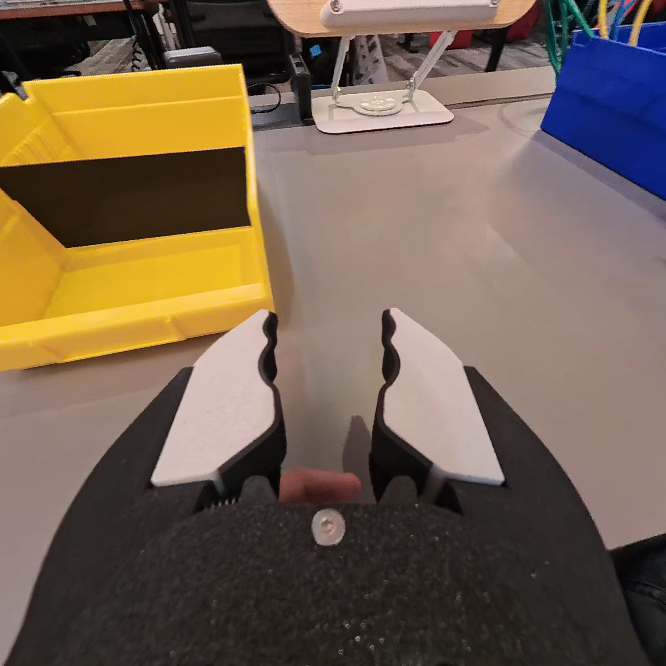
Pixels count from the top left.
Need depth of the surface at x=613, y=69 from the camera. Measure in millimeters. 322 mm.
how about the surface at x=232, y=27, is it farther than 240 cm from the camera No.
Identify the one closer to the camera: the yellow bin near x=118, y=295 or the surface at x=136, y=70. The yellow bin near x=118, y=295.
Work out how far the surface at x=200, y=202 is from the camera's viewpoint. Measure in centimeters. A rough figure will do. 26 cm.
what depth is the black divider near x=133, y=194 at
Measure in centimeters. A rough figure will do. 25 cm.
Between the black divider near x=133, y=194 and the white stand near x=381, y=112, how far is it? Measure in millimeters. 414 mm.
